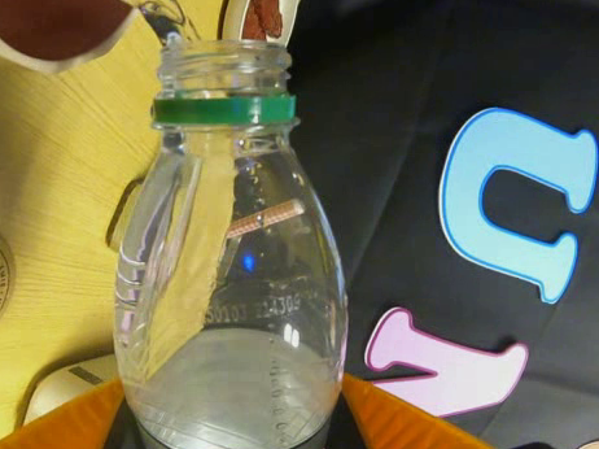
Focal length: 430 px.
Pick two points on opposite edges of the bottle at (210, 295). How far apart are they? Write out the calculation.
Actual size ≈ 5.5 cm
Opposite edges: (115, 293), (343, 298)
Apparent size = sqrt((343 - 115)^2 + (298 - 293)^2) = 228 px
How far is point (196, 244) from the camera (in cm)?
9.0
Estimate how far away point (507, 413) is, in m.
0.52
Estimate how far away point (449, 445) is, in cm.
8.1
